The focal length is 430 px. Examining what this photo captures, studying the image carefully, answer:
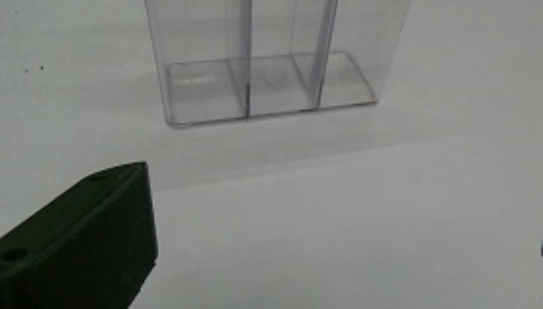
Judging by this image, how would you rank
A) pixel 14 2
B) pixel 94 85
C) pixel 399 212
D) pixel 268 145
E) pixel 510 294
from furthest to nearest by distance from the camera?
1. pixel 14 2
2. pixel 94 85
3. pixel 268 145
4. pixel 399 212
5. pixel 510 294

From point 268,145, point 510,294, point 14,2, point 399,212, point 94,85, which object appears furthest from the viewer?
point 14,2

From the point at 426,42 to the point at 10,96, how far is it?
271mm

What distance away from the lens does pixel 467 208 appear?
0.207 m

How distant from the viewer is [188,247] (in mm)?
187

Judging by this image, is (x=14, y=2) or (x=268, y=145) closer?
(x=268, y=145)

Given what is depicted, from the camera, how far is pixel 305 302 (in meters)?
0.170

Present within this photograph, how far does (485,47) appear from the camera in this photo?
31.4cm

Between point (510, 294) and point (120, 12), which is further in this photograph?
point (120, 12)

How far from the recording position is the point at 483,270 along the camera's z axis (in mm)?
182

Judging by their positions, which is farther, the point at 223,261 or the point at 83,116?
the point at 83,116

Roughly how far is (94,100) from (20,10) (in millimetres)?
109

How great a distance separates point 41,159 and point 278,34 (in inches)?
5.08

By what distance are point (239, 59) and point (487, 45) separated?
0.700ft

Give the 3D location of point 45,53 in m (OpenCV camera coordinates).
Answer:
(-0.134, -0.060, 0.276)

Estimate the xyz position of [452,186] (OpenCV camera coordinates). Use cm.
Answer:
(9.7, 1.7, 21.7)

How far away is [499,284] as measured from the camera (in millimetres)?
177

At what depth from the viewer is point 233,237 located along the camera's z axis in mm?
191

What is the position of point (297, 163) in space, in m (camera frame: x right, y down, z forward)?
(0.014, 0.005, 0.224)

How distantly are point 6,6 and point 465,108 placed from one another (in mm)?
310

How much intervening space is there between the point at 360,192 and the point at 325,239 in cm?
3.5

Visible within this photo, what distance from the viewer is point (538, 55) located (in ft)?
1.023

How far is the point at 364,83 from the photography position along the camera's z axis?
24.5 cm
